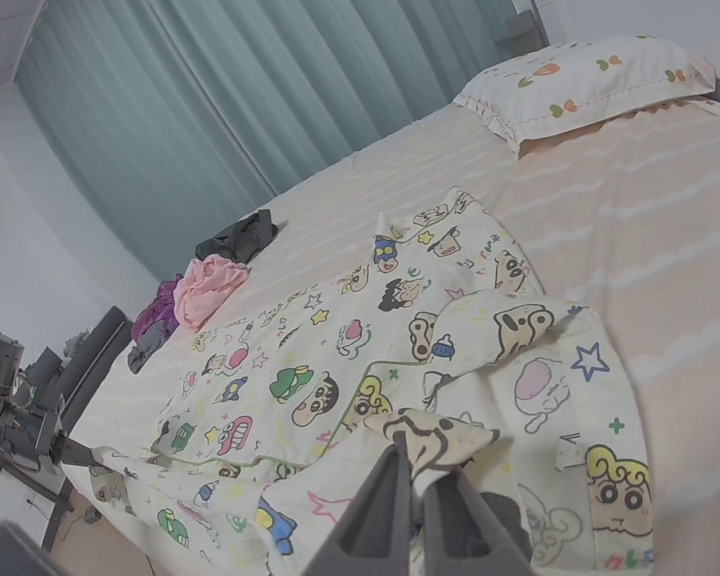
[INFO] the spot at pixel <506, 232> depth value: 26.0 cm
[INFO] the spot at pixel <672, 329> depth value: 12.2 cm
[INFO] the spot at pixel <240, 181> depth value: 180.1 cm
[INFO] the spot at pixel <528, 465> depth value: 12.1 cm
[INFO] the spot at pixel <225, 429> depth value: 29.9 cm
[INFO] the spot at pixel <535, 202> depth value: 29.0 cm
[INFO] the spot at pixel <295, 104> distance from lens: 145.9 cm
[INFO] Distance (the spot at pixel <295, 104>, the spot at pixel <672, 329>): 177.0 cm
